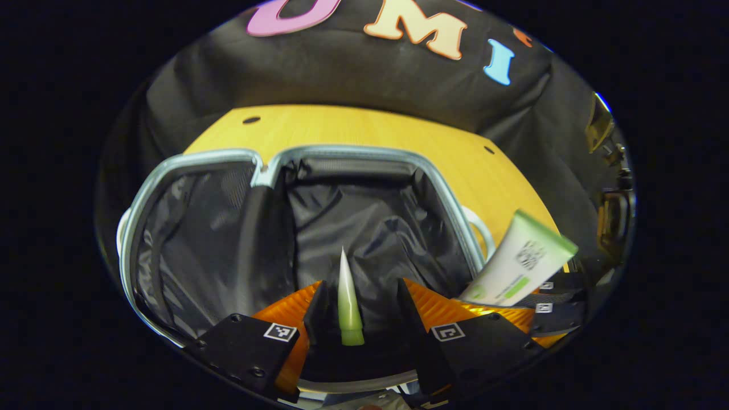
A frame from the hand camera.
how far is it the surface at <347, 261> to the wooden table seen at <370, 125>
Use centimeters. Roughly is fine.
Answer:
Looks like 43 centimeters.
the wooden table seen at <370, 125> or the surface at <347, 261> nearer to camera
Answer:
The nearer one is the surface at <347, 261>.
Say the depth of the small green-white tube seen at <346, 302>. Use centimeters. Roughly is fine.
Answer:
15 centimeters.
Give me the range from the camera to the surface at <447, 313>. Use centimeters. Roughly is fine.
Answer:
Looks like 8 centimeters.
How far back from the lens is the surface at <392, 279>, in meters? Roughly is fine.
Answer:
0.20 meters.
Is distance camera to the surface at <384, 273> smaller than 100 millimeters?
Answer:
no
